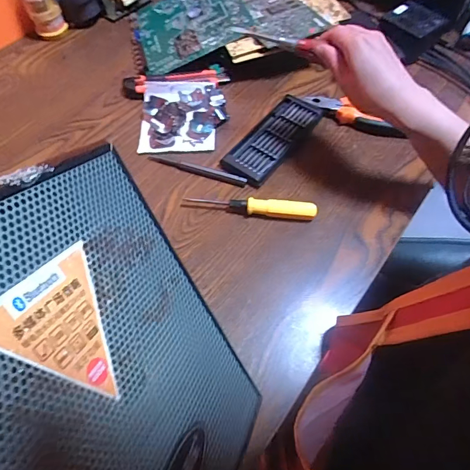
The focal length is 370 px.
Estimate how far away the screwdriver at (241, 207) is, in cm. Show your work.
Opposite edges: (182, 200), (317, 212)
Real size across the line of sight ≈ 16.8 cm
Size in the image = √((317 - 182)² + (212 - 200)²) = 136 px
Depth = focal length × real size / size in the image = 370 × 16.8 / 136 = 45.7 cm
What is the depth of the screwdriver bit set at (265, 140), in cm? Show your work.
Opposite edges: (307, 102), (238, 175)
Real size across the line of sight ≈ 13.9 cm
Size in the image = √((307 - 238)² + (175 - 102)²) = 100 px
Depth = focal length × real size / size in the image = 370 × 13.9 / 100 = 51.4 cm
